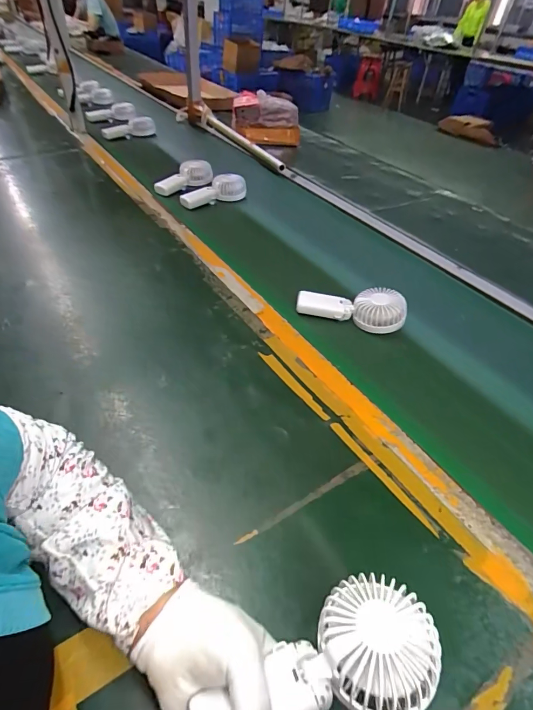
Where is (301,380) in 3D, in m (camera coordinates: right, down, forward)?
(0.050, 0.037, 0.557)

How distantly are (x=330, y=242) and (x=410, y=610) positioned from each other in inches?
30.11

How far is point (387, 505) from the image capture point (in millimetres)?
429

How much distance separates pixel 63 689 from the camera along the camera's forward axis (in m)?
0.299

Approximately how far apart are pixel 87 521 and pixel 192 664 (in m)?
0.137

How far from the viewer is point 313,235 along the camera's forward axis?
918 millimetres

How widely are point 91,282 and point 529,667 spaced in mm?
762

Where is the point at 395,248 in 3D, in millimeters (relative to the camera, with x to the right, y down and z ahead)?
(290, -240, 864)

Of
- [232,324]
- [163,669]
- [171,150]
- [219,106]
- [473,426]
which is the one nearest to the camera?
[163,669]

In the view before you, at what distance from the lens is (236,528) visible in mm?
400

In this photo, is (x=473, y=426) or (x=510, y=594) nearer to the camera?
(x=510, y=594)

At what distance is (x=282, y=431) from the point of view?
1.609 ft

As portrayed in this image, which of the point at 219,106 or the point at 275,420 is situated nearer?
the point at 275,420

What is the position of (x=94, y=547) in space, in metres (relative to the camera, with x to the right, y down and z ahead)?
(-0.141, 0.157, 0.314)

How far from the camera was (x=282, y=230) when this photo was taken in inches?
37.35

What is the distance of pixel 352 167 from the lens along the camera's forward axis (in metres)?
1.248

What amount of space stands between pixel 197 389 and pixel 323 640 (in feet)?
1.055

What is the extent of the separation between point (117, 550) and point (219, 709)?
13.2 centimetres

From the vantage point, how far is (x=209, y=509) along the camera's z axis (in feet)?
1.353

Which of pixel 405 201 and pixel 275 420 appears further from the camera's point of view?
pixel 405 201

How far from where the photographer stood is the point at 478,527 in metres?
0.419

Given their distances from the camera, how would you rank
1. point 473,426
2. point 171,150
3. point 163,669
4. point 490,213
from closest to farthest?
point 163,669, point 473,426, point 490,213, point 171,150

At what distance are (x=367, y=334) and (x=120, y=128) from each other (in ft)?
3.574
